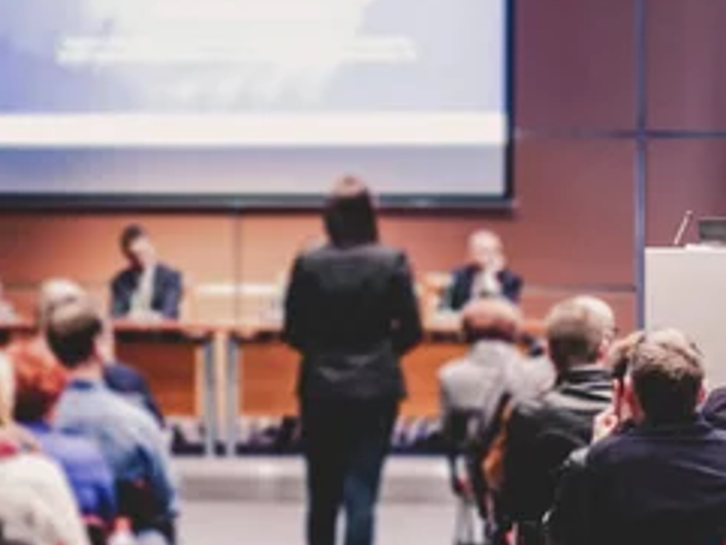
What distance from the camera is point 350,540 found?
7221 millimetres

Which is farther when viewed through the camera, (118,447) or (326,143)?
(326,143)

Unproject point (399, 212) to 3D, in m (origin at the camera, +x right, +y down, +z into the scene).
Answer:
(0.20, -0.34, 12.02)

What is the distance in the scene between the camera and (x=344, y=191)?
7.23 m

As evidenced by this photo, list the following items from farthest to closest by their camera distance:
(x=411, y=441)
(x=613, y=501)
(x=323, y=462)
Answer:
(x=411, y=441) → (x=323, y=462) → (x=613, y=501)

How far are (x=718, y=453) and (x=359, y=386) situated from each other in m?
2.53

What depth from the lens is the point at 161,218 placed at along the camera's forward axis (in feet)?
39.5

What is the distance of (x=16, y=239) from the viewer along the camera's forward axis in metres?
12.1

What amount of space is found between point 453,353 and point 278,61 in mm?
2026

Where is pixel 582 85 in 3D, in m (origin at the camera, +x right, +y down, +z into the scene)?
(1.25, -1.06, 12.06)

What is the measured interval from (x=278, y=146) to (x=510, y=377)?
5095mm

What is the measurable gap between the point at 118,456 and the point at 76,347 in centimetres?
31

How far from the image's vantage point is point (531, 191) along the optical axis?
475 inches

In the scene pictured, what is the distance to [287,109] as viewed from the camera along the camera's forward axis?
1187cm

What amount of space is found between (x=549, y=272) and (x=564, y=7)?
1506 millimetres

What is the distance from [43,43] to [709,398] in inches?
267

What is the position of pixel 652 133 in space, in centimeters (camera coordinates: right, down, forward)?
(164, -79, 1208)

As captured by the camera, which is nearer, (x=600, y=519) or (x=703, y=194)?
(x=600, y=519)

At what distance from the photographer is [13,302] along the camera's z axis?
12.1 m

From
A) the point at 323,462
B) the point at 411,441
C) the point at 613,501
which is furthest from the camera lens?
the point at 411,441

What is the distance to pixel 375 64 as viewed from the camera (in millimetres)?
11822

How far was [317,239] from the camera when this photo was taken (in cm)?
1181

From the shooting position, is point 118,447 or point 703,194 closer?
point 118,447
